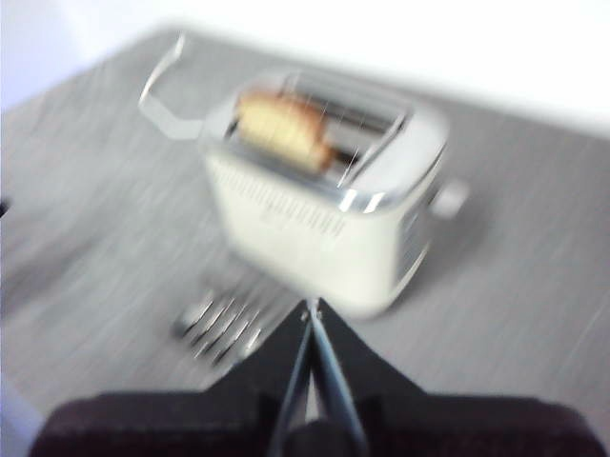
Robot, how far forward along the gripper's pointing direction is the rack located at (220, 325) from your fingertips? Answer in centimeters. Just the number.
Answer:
32.7
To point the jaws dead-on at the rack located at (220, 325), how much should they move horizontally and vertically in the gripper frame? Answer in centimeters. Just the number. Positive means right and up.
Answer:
(-10.9, -21.9)
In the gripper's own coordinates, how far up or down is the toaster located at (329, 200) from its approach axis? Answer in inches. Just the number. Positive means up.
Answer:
-1.8
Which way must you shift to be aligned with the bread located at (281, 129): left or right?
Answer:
left
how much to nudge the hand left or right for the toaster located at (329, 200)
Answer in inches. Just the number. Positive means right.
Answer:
0.6
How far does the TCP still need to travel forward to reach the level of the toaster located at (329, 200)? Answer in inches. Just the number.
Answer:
10.4
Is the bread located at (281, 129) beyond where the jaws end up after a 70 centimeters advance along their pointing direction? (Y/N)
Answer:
N.
